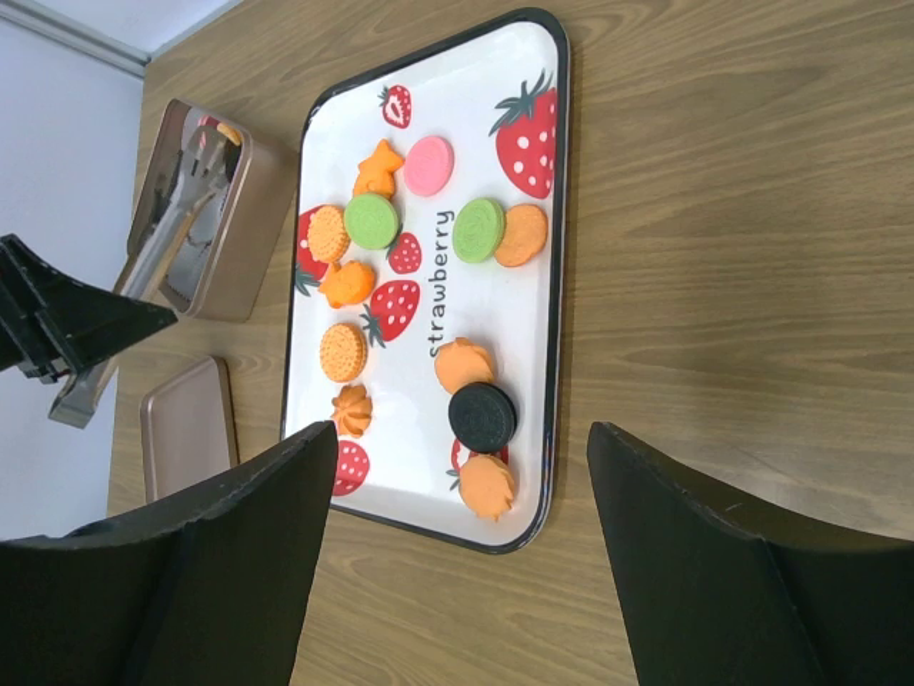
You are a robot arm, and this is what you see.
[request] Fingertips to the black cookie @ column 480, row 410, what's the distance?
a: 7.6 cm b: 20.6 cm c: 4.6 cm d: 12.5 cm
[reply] b: 20.6 cm
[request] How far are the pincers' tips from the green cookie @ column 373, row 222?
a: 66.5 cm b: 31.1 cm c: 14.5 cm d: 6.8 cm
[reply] b: 31.1 cm
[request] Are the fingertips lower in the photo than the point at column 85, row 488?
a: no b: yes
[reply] a: no
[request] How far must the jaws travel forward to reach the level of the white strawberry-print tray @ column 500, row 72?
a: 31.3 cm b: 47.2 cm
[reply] a: 31.3 cm
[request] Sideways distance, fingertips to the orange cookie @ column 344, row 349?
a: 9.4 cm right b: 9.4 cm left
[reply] b: 9.4 cm left
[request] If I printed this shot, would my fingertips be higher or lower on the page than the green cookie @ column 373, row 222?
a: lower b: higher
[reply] a: lower
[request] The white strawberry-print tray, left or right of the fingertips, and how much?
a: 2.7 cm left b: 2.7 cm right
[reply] b: 2.7 cm right
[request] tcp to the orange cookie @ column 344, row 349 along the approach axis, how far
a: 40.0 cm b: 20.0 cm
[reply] b: 20.0 cm
